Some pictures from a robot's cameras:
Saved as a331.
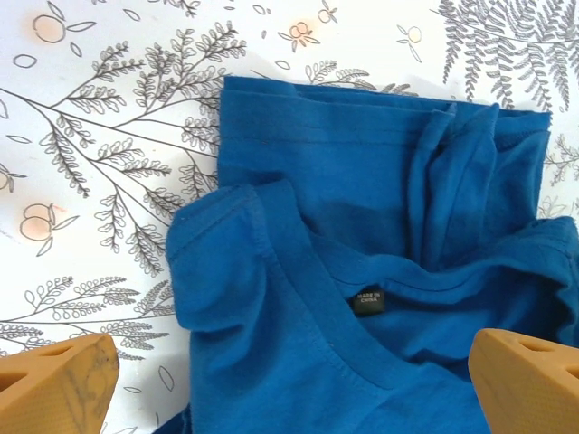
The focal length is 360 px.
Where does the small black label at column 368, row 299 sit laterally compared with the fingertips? right: 1.4 inches
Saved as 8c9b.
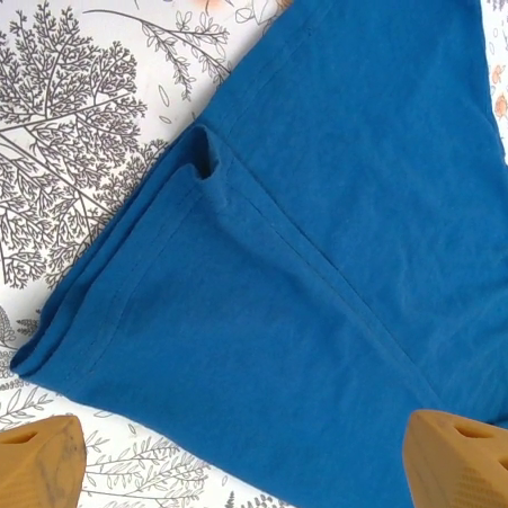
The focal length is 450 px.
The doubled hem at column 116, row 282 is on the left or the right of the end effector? left
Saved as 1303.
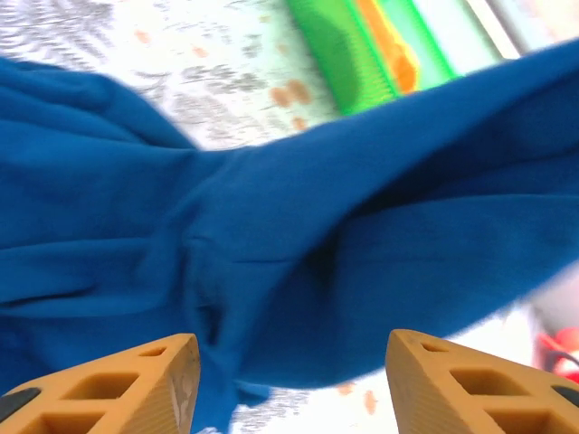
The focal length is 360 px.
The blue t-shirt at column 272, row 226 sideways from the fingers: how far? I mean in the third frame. left: 0.3 inches
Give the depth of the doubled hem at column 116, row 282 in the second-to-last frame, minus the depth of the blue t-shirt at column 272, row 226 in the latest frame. 2.1 inches
